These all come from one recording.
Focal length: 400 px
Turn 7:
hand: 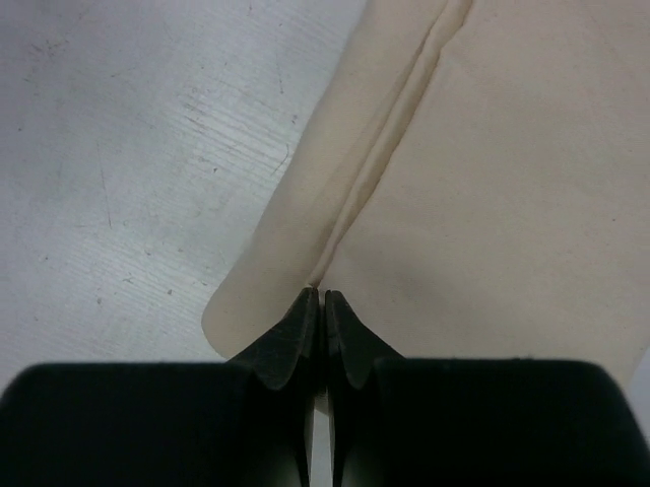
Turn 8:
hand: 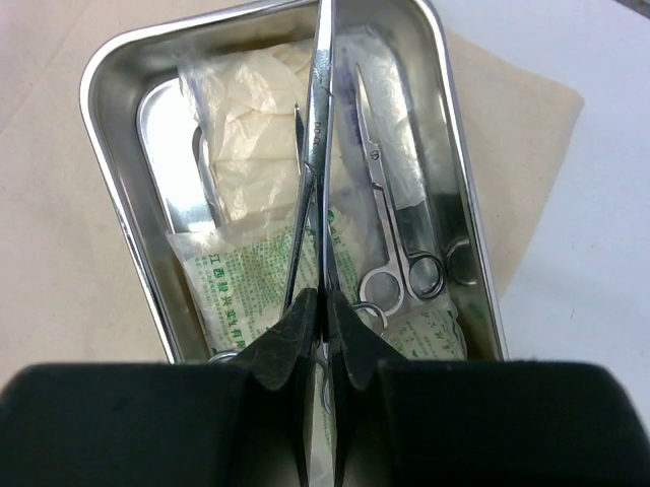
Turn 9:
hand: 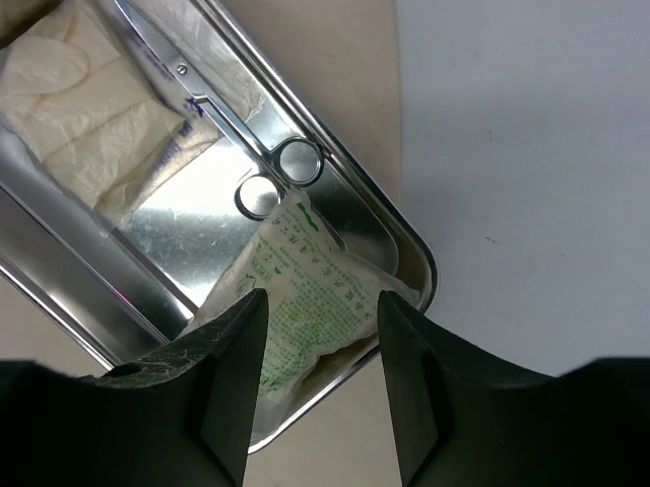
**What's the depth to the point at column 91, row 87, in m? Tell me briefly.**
Roughly 0.190 m from the viewpoint.

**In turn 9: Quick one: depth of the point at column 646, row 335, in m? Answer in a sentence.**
That's 0.256 m.

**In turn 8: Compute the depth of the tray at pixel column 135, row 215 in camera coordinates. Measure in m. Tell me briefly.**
0.168 m, roughly.

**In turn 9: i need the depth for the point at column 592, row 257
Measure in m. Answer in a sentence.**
It's about 0.243 m away.

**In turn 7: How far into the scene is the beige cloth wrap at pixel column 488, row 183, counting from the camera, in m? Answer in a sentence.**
I'd say 0.233 m.

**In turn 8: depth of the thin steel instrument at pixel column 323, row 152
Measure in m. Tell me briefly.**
Roughly 0.122 m from the viewpoint.

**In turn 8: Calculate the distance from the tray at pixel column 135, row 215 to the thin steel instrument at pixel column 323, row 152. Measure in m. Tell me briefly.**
approx 0.094 m

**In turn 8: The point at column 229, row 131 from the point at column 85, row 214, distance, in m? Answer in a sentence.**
That's roughly 0.089 m.

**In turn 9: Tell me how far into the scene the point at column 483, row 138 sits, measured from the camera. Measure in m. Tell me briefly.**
About 0.226 m.

